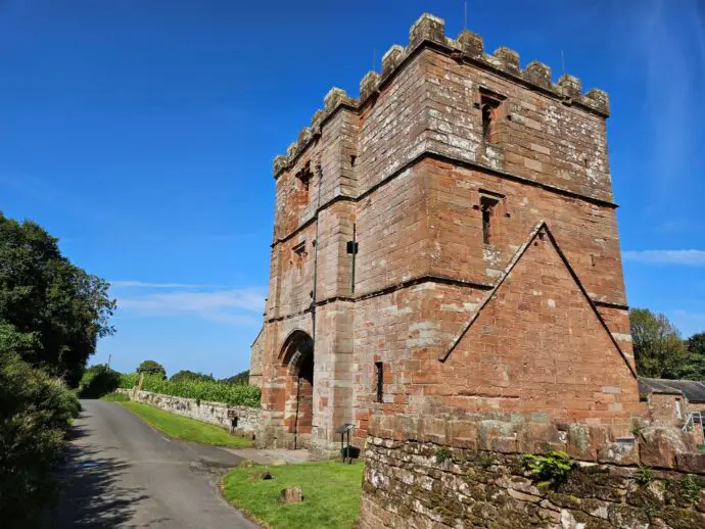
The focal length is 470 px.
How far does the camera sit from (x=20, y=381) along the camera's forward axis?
8.77 meters

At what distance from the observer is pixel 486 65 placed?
45.6ft

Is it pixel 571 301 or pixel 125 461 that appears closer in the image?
pixel 571 301

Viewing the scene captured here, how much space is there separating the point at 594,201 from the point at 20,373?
16.2 m

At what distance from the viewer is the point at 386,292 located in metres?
13.0

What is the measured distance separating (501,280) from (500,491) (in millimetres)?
6919

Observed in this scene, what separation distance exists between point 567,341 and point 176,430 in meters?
17.0

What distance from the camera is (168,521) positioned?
8.91 m

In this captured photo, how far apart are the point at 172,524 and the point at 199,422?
678 inches

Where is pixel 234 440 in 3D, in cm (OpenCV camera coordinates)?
(-484, 723, 1931)

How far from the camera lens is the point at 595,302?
45.5ft

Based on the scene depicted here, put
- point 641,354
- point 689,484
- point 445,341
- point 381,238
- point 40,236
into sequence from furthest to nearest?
point 641,354
point 40,236
point 381,238
point 445,341
point 689,484

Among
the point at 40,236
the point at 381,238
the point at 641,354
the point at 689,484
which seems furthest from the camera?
the point at 641,354

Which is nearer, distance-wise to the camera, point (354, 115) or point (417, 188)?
point (417, 188)

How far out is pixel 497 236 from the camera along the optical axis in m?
12.9

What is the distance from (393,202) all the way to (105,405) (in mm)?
29179

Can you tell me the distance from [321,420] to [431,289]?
5.60 metres

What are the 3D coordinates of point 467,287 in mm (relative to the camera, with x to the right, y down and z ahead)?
(2893, 579, 11852)

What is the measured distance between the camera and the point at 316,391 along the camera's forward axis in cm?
1460

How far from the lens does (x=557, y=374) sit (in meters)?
11.4

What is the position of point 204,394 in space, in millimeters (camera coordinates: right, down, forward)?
(-8357, 7374, 26656)

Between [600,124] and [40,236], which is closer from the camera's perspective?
[600,124]

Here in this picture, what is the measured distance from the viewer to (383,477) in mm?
7133
